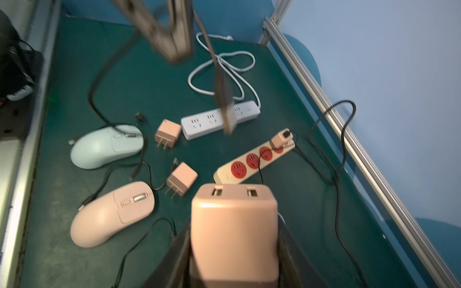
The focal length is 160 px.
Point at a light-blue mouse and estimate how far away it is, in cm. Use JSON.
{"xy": [106, 147], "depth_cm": 28.7}
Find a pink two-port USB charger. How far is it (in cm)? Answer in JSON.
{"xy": [234, 214], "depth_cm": 7.1}
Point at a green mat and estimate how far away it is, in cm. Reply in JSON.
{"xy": [307, 212], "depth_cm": 41.2}
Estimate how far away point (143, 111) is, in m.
0.386
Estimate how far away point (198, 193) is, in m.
0.078
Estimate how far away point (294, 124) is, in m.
0.576
